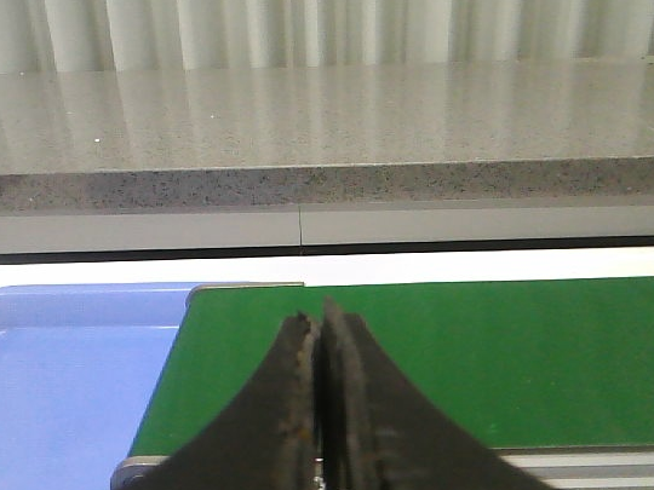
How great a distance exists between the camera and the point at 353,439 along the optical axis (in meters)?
0.071

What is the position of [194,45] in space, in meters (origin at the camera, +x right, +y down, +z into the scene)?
(-0.229, -0.346, 1.020)

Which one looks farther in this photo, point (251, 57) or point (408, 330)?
point (251, 57)

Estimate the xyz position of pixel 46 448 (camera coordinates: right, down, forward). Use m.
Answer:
(-0.173, 0.125, 0.374)

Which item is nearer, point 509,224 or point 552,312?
point 552,312

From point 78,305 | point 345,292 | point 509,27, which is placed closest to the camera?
point 345,292

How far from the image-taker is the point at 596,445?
0.272m

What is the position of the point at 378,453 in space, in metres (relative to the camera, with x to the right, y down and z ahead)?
(0.006, 0.023, 0.066)

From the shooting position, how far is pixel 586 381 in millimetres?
309

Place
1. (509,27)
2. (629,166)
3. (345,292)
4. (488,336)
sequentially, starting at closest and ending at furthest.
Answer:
(488,336), (345,292), (629,166), (509,27)

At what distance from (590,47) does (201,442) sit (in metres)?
1.132

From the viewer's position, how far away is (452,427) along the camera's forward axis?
7.4 centimetres

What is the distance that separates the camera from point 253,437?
0.071 metres

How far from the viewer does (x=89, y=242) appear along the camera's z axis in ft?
1.969

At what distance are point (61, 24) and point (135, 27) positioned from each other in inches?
4.95

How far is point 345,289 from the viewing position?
1.308ft

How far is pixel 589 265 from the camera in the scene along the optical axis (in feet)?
1.859

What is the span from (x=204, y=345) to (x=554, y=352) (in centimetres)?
19.4

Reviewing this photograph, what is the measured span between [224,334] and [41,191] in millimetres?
317

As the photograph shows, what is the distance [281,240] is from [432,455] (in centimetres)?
53.9

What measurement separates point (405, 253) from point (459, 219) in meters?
0.063

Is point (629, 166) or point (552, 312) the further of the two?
point (629, 166)

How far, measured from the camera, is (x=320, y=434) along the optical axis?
0.103 metres
